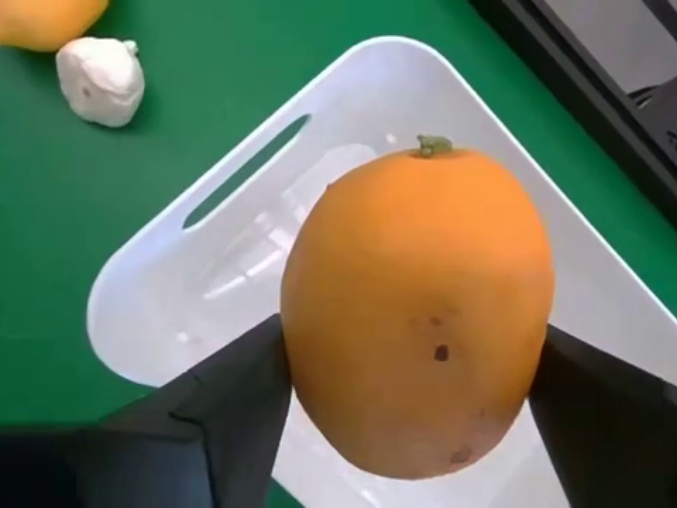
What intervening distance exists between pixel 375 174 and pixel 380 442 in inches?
1.98

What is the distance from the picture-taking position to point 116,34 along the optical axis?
0.210 m

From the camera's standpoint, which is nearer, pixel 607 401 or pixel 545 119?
pixel 607 401

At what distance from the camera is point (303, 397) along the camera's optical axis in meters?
0.094

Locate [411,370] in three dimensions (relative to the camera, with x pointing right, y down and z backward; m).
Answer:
(0.013, 0.020, -0.079)

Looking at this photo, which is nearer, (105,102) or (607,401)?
(607,401)

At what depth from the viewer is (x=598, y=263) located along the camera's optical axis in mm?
158

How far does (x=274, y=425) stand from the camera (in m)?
0.090

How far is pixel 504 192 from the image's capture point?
0.270ft

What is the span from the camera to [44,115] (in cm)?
20.4

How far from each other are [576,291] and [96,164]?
21.1cm

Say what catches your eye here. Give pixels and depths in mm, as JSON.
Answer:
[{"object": "orange citrus fruit", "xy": [415, 311], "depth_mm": 76}, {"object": "white tray", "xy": [186, 275], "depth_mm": 206}]

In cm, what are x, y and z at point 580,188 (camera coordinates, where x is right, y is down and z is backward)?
(13.0, -3.5, -23.6)

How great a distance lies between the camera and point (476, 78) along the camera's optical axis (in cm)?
23.3

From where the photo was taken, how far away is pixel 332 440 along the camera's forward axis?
0.309ft

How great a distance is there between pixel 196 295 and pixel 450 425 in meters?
0.149

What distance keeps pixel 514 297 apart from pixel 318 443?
158 millimetres

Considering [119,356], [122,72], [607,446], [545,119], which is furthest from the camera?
[545,119]
